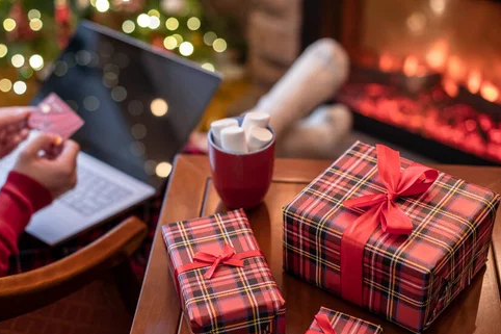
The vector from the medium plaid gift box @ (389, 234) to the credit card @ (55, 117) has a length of 0.6 m.
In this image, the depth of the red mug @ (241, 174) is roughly 1.4 m.
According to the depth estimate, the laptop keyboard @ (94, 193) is 1.7 m from the camera.
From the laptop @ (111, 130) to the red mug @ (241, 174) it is 0.5 m.
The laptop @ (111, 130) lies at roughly 1.8 m from the camera.
